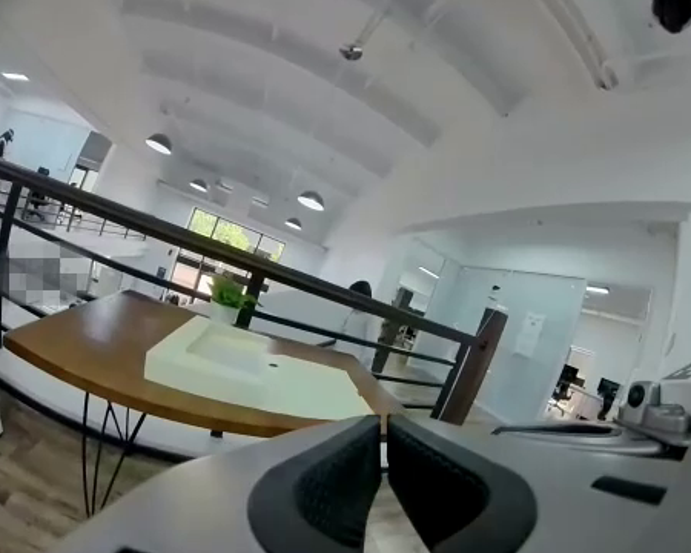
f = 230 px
Along the viewing direction, how far away is the spot at pixel (378,112)? (in metres) Format: JSON
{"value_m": 3.2}
Guess how far the spot at pixel (349,189) is from the lens. (in metres) Format: JSON
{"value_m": 5.5}
From where the camera stands, is the spot at pixel (436,258) or the spot at pixel (353,126) closer? Format: JSON
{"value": "spot at pixel (353,126)"}
Along the viewing direction, how far away is the spot at pixel (510,387)? (in metres) Format: JSON
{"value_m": 2.6}
Report the depth value at the spot at pixel (486,295). (in metres) Format: JSON
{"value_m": 3.7}
In three-dimensional space, how far apart are the spot at pixel (486,295) and the spot at pixel (353,126)? (in metres) Format: JSON
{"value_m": 3.8}
